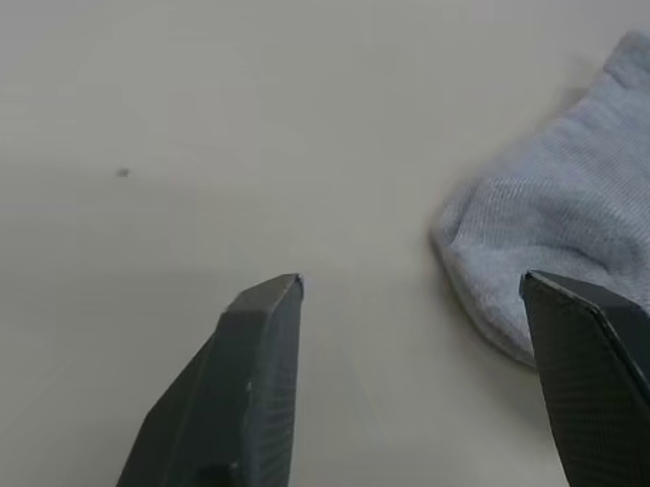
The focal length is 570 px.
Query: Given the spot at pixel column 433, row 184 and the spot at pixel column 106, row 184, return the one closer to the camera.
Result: The spot at pixel column 106, row 184, it seems.
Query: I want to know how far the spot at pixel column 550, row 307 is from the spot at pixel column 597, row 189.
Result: My estimate is 3.6 in.
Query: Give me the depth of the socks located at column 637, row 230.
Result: Close to 5.6 in.
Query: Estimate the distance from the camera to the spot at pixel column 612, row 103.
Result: About 7.7 in from the camera.
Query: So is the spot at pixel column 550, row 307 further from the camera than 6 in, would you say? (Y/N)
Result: N
